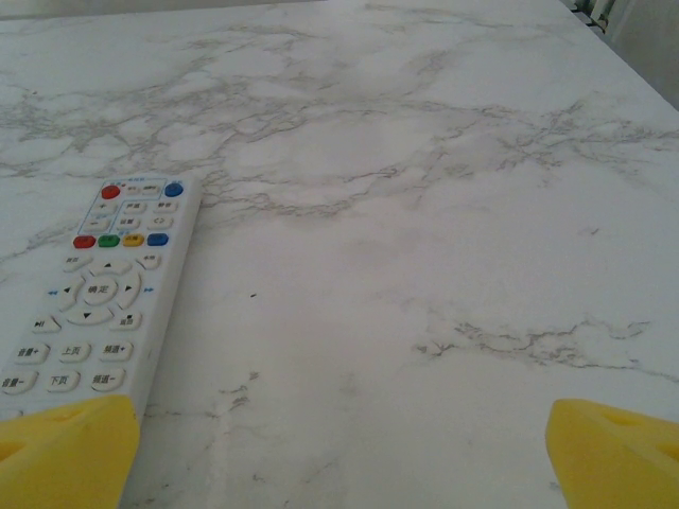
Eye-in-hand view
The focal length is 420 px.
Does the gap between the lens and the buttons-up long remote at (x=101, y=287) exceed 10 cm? yep
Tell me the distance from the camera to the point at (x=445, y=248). I'd estimate 19.7 cm.
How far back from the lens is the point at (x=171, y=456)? Roughly 14.3 cm.
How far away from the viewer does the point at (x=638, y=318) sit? 17.3 cm or so.
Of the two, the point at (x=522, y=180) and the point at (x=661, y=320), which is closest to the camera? The point at (x=661, y=320), it seems.
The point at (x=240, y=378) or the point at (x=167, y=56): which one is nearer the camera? It's the point at (x=240, y=378).
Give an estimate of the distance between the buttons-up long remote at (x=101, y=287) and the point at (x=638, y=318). It comes to 21.9 cm.
